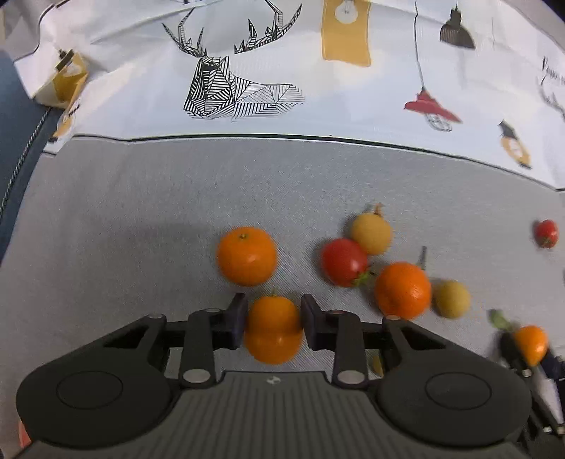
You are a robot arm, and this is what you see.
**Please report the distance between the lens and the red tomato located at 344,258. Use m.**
The camera is 0.167 metres from the red tomato located at 344,258.

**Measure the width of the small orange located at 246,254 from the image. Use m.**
Approximately 0.039 metres.

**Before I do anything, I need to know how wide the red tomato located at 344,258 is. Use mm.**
I'd estimate 31 millimetres.

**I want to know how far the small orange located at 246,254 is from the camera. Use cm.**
16.2 centimetres, roughly.

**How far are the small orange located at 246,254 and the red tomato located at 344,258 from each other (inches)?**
My estimate is 2.5 inches.

